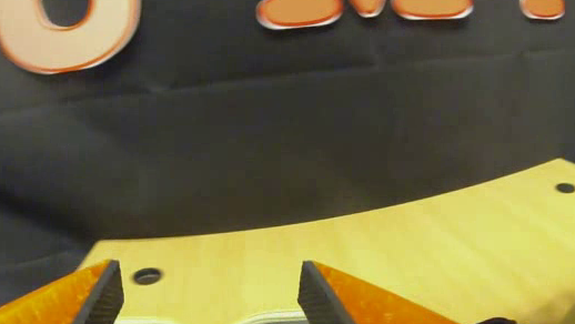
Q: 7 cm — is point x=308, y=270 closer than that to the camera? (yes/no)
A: no
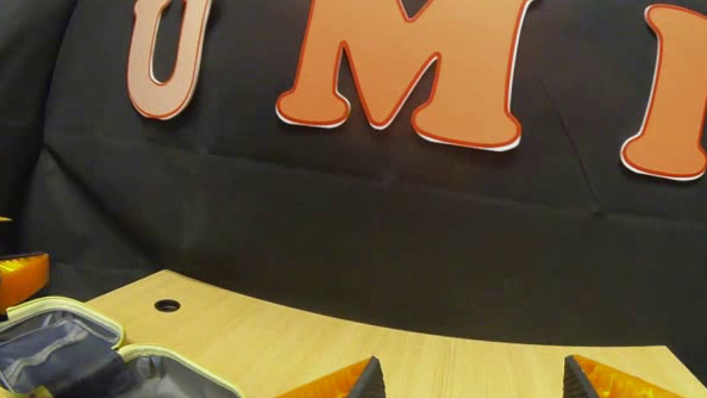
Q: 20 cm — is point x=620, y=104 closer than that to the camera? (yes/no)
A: no
